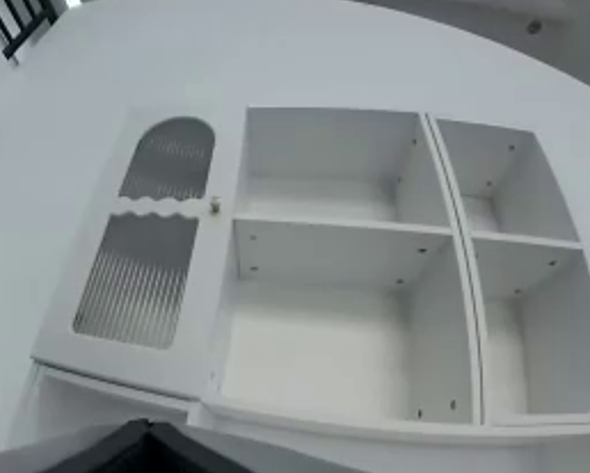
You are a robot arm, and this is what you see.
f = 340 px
Q1. depth of the point at [147, 254]
Options: 53 centimetres | 87 centimetres
A1. 53 centimetres

Q2. Depth-wise, the point at [216, 39] or the point at [104, 442]: which comes first?
Options: the point at [104, 442] | the point at [216, 39]
A2. the point at [104, 442]

Q3. Would you say the point at [348, 366] lies more than 30 centimetres from where the camera is?
Options: Yes | No
A3. Yes

Q4. Let me know the depth of the point at [152, 108].
Options: 75 centimetres | 36 centimetres | 155 centimetres
A4. 75 centimetres

